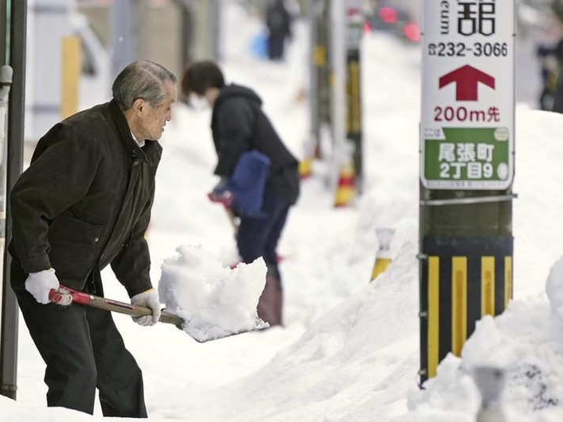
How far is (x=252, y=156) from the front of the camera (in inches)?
698

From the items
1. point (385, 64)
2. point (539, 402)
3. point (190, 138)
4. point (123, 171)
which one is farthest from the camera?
point (385, 64)

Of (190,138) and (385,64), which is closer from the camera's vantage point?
(190,138)

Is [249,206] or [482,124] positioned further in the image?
[249,206]

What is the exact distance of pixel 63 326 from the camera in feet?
33.5

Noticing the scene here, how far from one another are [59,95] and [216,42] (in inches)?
1106

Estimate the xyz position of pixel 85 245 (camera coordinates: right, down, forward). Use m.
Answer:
(-0.71, 0.13, 10.30)

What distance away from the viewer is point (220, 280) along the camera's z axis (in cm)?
1127

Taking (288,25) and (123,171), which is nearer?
(123,171)

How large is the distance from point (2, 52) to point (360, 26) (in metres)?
20.2

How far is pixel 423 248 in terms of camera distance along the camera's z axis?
30.7 feet

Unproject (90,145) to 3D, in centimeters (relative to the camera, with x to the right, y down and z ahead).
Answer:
(-67, -23, 999)

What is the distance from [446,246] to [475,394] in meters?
0.79

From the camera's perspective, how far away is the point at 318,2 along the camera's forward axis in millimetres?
36094

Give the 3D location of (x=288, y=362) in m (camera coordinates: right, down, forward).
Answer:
(0.04, 0.77, 14.45)

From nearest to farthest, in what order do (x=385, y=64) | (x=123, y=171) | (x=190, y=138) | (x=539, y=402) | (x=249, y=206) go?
(x=539, y=402) → (x=123, y=171) → (x=249, y=206) → (x=190, y=138) → (x=385, y=64)

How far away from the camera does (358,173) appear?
32.6m

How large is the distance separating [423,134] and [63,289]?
1.54 meters

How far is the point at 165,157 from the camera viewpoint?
3709 centimetres

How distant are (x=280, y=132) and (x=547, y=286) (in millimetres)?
37329

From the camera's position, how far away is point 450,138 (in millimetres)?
9157

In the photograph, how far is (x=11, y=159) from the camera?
11.8 metres

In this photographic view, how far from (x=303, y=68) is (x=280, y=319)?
45296mm
